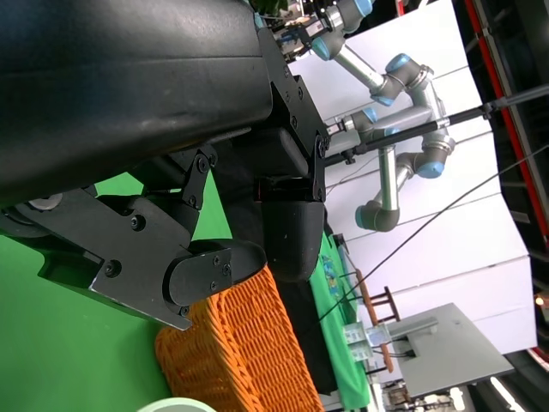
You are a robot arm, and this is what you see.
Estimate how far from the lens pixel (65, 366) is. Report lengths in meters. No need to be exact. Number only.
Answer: 0.22
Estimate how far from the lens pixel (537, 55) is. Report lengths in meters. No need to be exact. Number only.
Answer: 3.31
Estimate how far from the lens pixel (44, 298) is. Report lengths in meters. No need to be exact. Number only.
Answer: 0.22
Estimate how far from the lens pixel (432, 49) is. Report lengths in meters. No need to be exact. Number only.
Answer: 1.81
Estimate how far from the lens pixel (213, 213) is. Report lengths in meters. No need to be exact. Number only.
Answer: 0.55
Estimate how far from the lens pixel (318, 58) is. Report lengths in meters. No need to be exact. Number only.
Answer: 1.90
